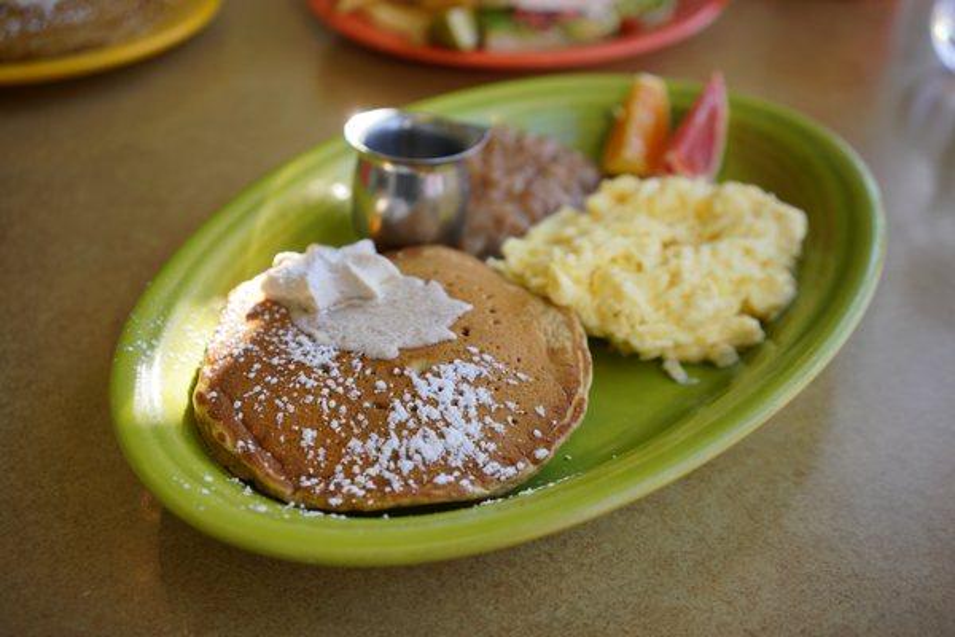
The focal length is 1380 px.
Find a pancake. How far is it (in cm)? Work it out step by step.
Location: (393, 402)
Edges: (196, 421), (588, 376)
Size in the image = sqrt((588 - 196)^2 + (421 - 376)^2) = 395 px
Actual size: about 14.7 cm
Distance = focal length * actual size / size in the image = 1380 * 14.7 / 395 = 51.4 cm
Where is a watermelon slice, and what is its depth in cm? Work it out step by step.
Location: (701, 134)
Edges: (685, 175), (721, 74)
Size in the image = sqrt((721 - 685)^2 + (175 - 74)^2) = 107 px
Actual size: about 5.4 cm
Distance = focal length * actual size / size in the image = 1380 * 5.4 / 107 = 69.6 cm
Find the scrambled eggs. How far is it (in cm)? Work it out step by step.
Location: (667, 265)
Edges: (495, 261), (791, 268)
Size in the image = sqrt((791 - 495)^2 + (268 - 261)^2) = 296 px
Actual size: about 12.8 cm
Distance = focal length * actual size / size in the image = 1380 * 12.8 / 296 = 59.7 cm
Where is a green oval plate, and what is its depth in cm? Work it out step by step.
Location: (621, 394)
Edges: (118, 425), (882, 247)
Size in the image = sqrt((882 - 118)^2 + (425 - 247)^2) = 784 px
Actual size: about 31.4 cm
Distance = focal length * actual size / size in the image = 1380 * 31.4 / 784 = 55.3 cm
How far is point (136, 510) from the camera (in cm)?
51.2
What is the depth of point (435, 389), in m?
0.52
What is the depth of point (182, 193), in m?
0.69
